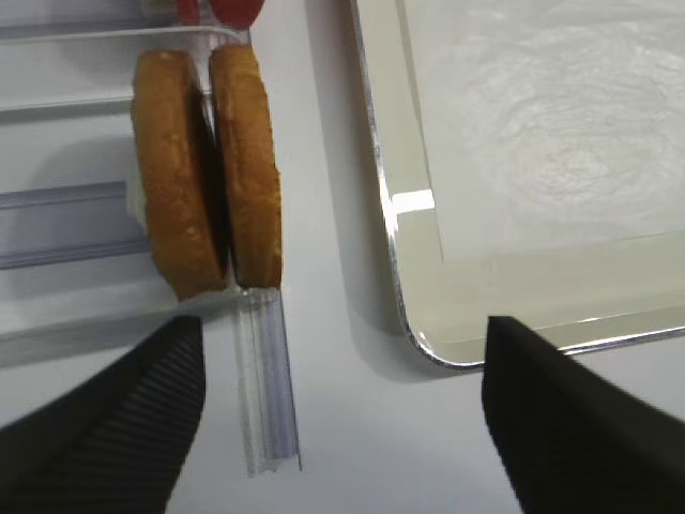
Sighting down the gripper, is the tray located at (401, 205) within 2 cm of that line? Answer yes or no.
=> no
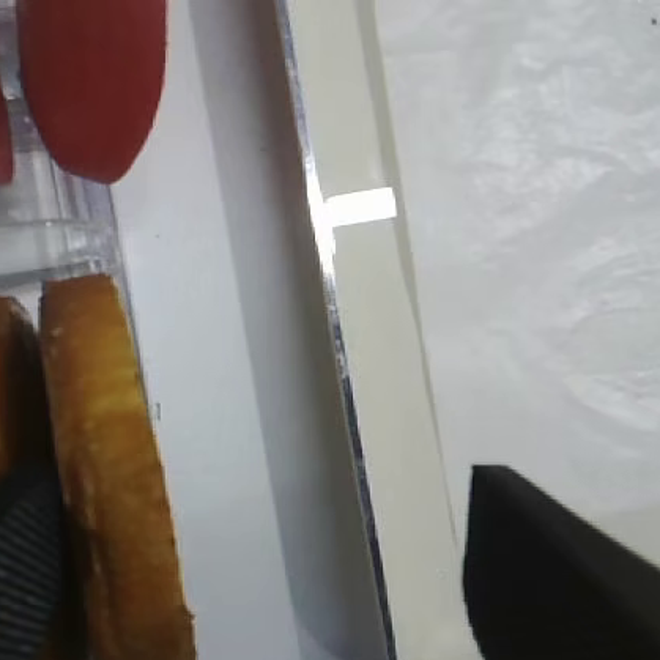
Sighting down the gripper, is the round golden-crusted bun halves within 5 cm of that line? Answer yes or no.
=> yes
